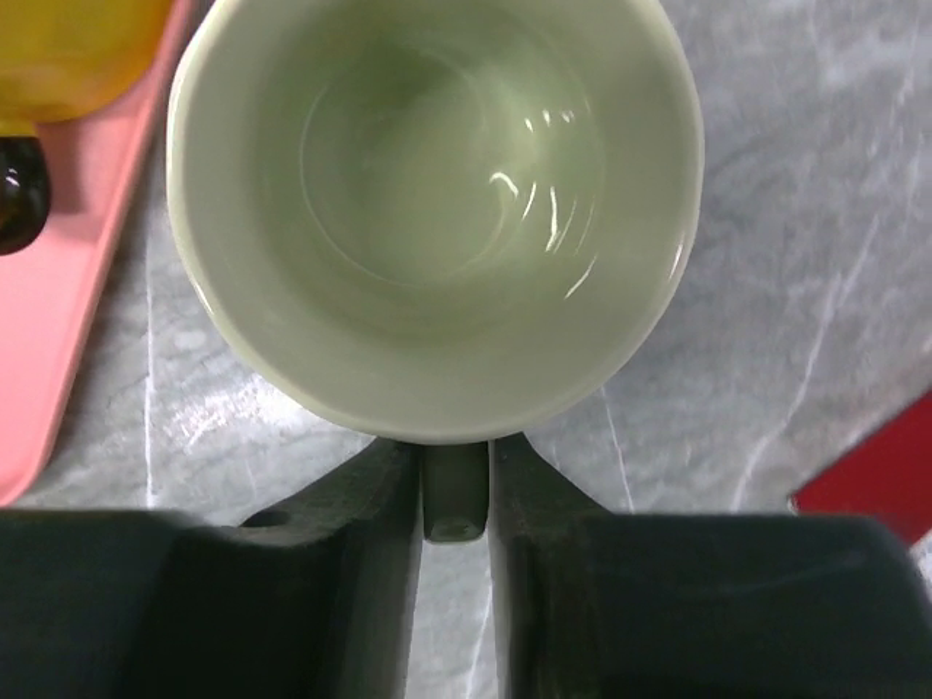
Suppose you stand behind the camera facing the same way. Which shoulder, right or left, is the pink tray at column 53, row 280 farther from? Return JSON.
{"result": "right"}
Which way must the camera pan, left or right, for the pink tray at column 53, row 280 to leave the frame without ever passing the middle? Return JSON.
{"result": "right"}
